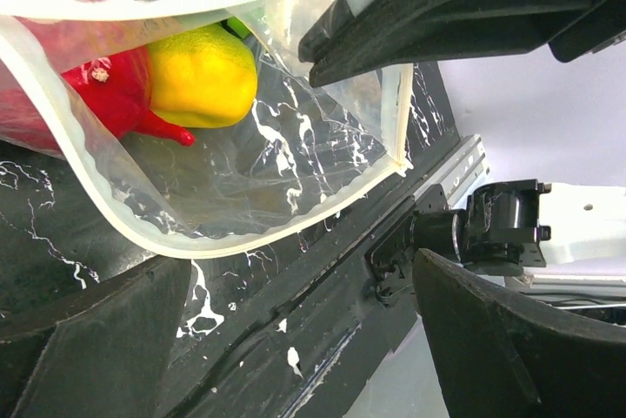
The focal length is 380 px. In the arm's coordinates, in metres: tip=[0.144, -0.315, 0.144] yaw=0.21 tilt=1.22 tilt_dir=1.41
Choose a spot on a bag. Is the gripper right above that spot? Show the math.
Bag: pixel (201, 200)
Spot straight below the gripper: (156, 266)
Offset right in the picture: about 0.027 m
Offset up in the picture: about 0.047 m
Picture right, in the arm's axes = (cos(yaw), sin(yaw)) = (cos(0.21), sin(0.21)) = (0.978, 0.208)
Picture up, in the arm's axes = (-sin(yaw), cos(yaw)) = (-0.208, 0.978)
Move = offset right * picture right + offset up * picture up = 0.027 * (0.978, 0.208) + 0.047 * (-0.208, 0.978) = (0.017, 0.052) m
New position = tip + move = (0.144, -0.315) + (0.017, 0.052) = (0.161, -0.263) m
Distance to move = sqrt(0.017^2 + 0.052^2) = 0.055 m
Lined up (within 0.02 m)? 0.055 >= 0.02, so no
